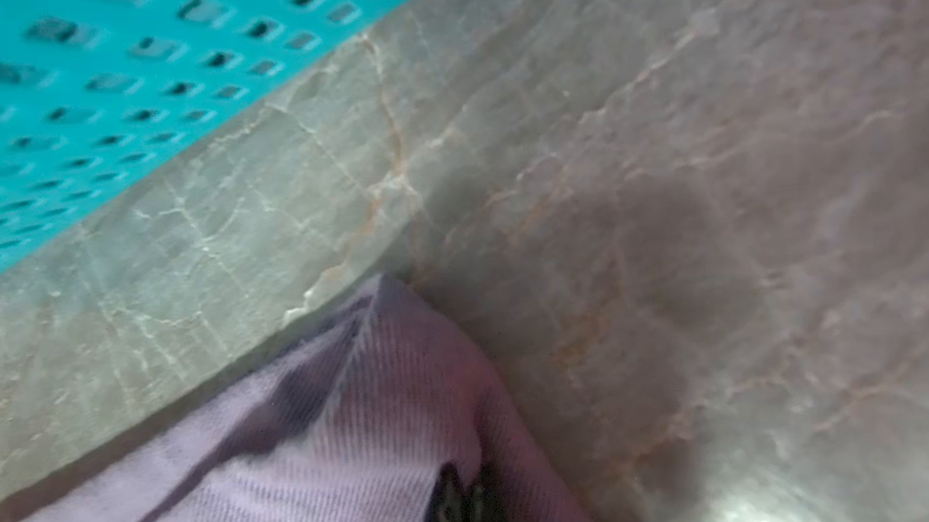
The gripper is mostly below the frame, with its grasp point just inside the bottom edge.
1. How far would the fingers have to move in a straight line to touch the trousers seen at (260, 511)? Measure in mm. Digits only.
67
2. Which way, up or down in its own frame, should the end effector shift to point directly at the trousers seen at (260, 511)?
down
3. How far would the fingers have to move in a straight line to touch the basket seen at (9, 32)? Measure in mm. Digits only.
102
